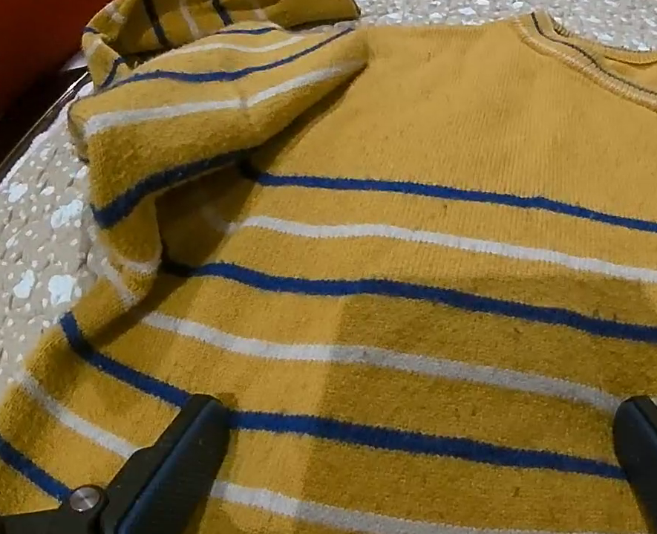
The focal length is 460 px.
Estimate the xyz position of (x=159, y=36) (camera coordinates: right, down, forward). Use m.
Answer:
(-0.106, -0.133, 0.235)

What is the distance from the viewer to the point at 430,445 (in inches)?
3.63

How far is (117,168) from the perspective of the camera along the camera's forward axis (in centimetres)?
11.8

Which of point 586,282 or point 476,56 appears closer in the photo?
point 586,282

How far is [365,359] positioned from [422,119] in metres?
0.100

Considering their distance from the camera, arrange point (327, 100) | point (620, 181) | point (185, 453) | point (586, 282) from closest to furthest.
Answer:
point (185, 453) < point (586, 282) < point (620, 181) < point (327, 100)

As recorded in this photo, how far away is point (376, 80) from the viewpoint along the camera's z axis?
18.8 centimetres

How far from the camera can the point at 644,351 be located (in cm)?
9.4

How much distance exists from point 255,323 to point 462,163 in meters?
0.085

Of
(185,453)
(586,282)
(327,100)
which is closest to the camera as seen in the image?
(185,453)

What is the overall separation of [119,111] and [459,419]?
0.401 feet

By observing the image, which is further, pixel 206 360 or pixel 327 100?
pixel 327 100

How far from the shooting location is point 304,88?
0.169m

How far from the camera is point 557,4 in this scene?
0.902 feet

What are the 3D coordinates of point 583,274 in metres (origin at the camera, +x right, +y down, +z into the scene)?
(0.069, 0.002, 0.111)

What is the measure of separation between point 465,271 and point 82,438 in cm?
11.5

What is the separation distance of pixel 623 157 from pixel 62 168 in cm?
25.6

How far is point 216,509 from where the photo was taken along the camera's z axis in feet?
0.298

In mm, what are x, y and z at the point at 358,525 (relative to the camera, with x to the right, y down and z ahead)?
(4, 53, 84)

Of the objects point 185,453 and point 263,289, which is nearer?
point 185,453

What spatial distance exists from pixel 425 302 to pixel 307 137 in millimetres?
86

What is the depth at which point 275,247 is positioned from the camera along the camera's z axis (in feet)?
0.446

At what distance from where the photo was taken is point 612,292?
106 mm
